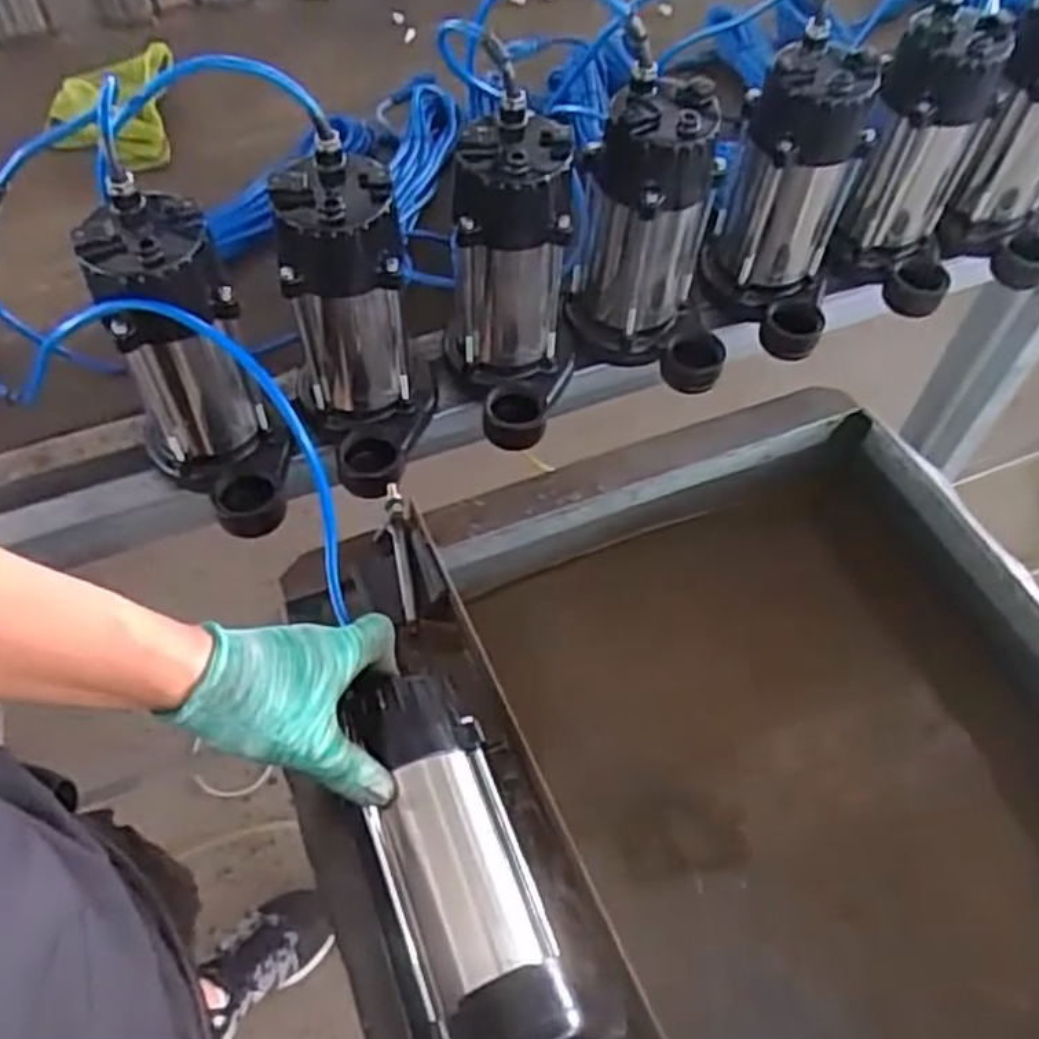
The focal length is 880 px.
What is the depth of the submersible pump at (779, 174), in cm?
78.9
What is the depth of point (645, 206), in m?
0.70
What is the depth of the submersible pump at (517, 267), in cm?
72.5
